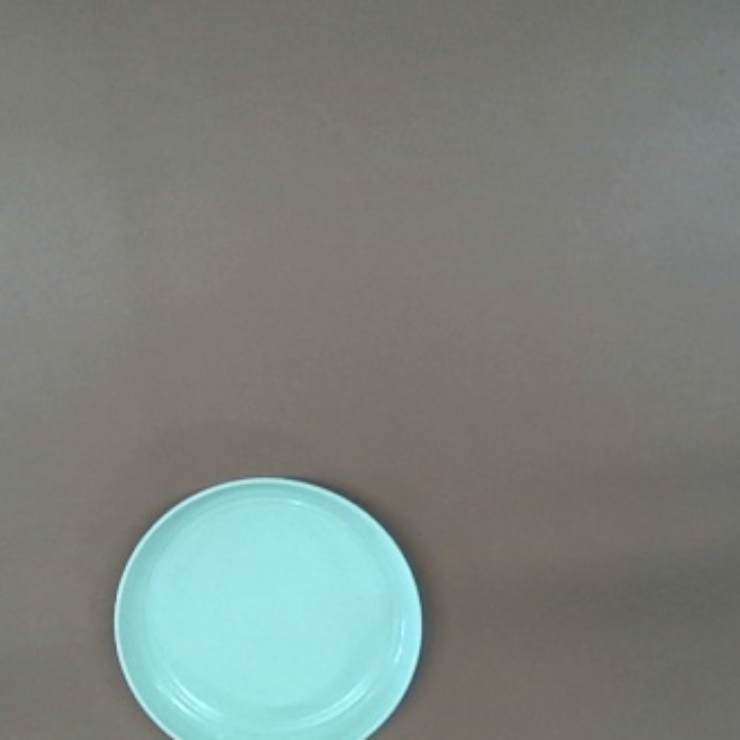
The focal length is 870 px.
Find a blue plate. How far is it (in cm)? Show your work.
Position in the image: (267, 604)
Endpoints: (115, 624), (420, 624)
Size in pixels = 420 − 115 = 305 px
True size ≈ 19.7 cm
Depth = focal length × true size ÷ size in pixels = 870 × 19.7 ÷ 305 = 56.2 cm
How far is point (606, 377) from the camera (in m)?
0.55
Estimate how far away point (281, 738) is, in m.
0.58
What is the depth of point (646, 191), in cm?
53.0
